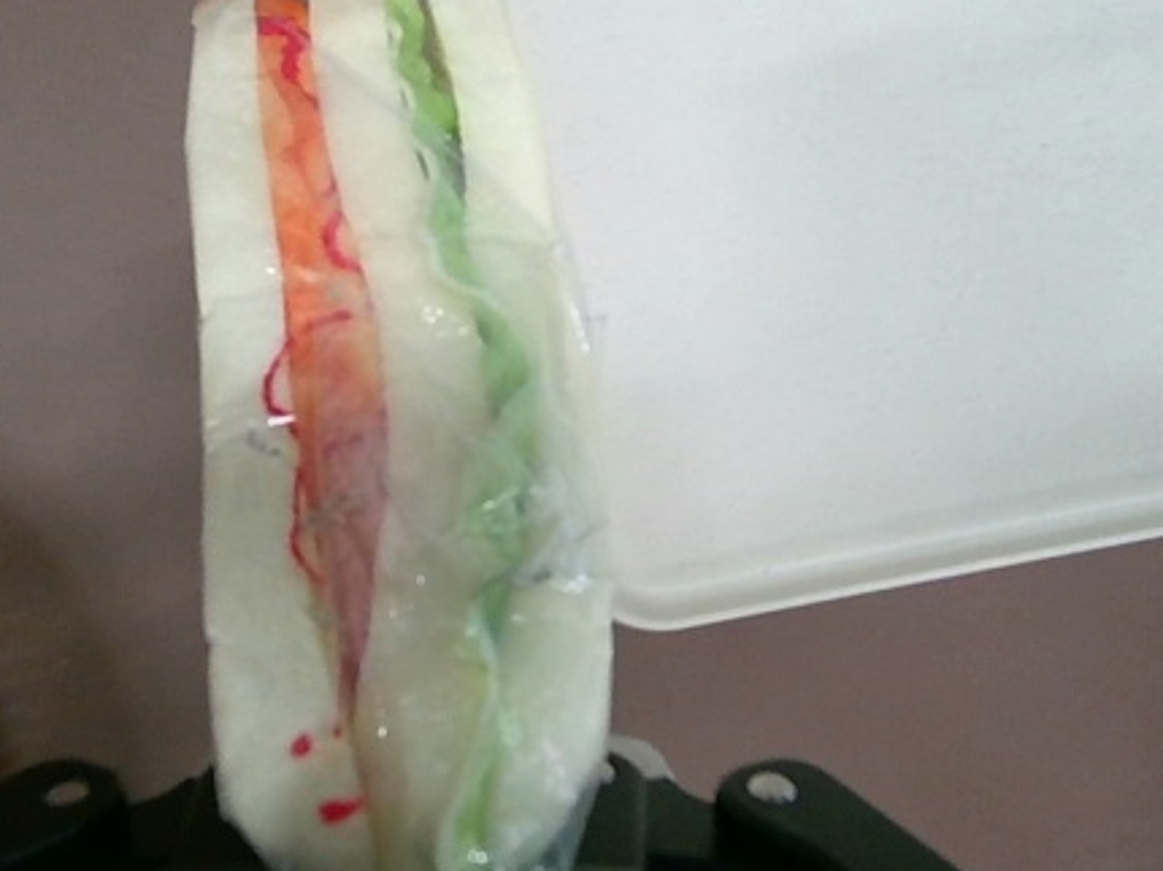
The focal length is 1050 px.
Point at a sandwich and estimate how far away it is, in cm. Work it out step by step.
Pixel: (393, 477)
Edges: (203, 471), (598, 455)
Apparent size = √((598 − 203)² + (471 − 455)²) = 395 px
Physical size ≈ 4.4 cm
Distance = focal length × physical size / apparent size = 1050 × 4.4 / 395 = 11.7 cm
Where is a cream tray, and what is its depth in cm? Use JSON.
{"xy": [956, 150], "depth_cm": 32.8}
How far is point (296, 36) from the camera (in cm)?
14.0
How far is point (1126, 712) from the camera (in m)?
0.353
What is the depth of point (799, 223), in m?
0.332
